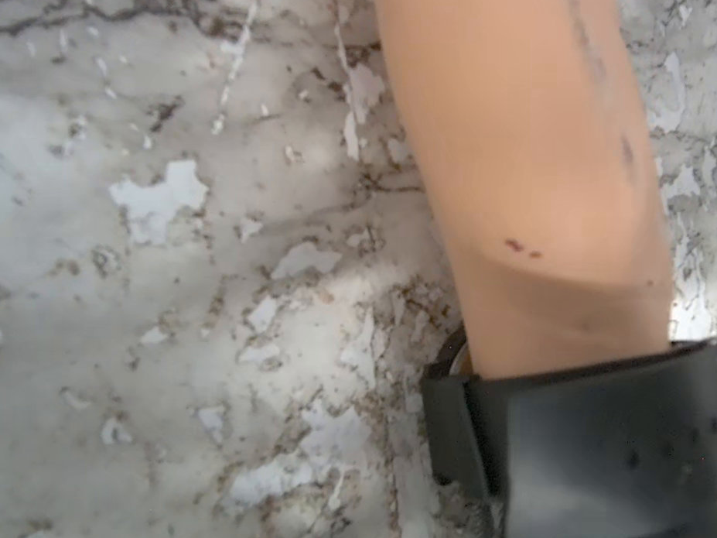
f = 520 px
Which is farther away in this picture, pixel 560,499 or pixel 315,426?
a. pixel 315,426 b. pixel 560,499
a. pixel 315,426
I want to know how far pixel 560,499 is from pixel 315,426.
a. 5 cm b. 9 cm
a. 5 cm
In three-dimensional space, how far apart are pixel 190,87 and pixel 89,517?
a. 14 cm b. 7 cm
b. 7 cm
Is pixel 117,491 out past 15 cm from the camera?
a. No b. Yes
a. No
Depth of pixel 89,517 from the viewer?
a. 5 cm b. 9 cm
b. 9 cm
